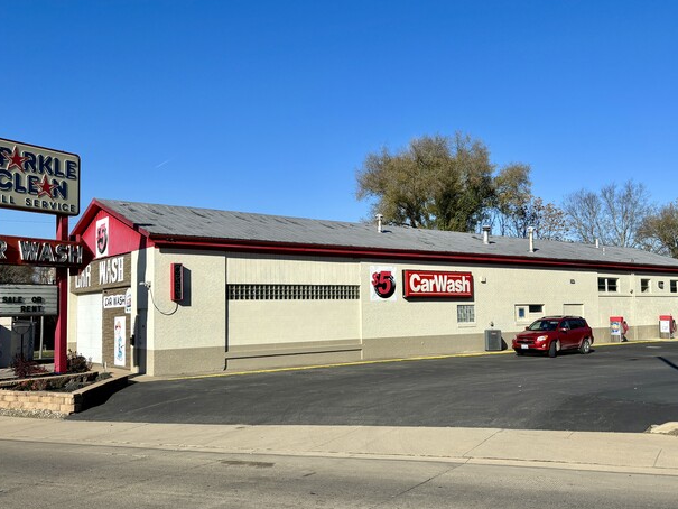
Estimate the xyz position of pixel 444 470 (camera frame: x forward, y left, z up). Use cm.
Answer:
(964, -149, -304)

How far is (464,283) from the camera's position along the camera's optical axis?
3071 cm

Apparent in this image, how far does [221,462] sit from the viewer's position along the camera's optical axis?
1093 cm

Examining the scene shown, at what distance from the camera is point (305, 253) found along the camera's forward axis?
84.7ft

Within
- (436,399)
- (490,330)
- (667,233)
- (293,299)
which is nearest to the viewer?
(436,399)

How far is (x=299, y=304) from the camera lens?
25.6 meters

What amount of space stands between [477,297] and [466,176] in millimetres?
31110

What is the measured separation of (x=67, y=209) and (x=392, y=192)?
4243 centimetres

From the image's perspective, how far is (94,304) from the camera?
2784 centimetres

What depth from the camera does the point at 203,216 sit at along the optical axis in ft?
89.7

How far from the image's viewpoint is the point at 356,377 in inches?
813

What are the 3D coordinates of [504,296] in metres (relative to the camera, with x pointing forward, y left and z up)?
(32.69, -7.95, -2.02)

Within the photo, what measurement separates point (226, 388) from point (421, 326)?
12.2m

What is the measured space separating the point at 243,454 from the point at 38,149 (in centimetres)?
1248

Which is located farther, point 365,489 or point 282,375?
point 282,375

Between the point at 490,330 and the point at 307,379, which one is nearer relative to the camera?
the point at 307,379

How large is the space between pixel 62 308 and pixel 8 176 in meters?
4.07

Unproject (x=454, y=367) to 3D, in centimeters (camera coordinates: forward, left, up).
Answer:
(2308, -390, -380)

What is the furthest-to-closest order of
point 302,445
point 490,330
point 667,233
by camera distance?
point 667,233, point 490,330, point 302,445

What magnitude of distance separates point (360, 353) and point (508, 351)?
8076 mm

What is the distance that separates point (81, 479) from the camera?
386 inches

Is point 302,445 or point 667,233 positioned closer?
point 302,445

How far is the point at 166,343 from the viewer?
2217 cm
